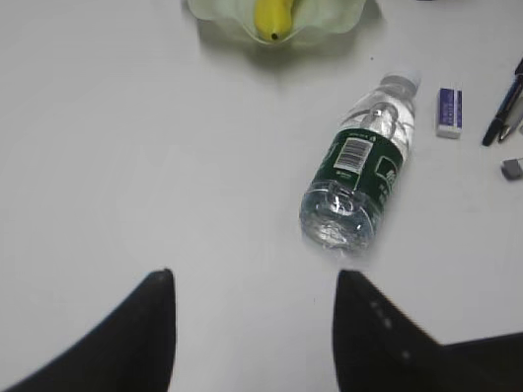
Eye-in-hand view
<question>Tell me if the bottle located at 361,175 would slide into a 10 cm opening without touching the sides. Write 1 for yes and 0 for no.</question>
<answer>1</answer>
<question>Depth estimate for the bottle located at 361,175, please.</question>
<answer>It's about 353 mm away.</answer>
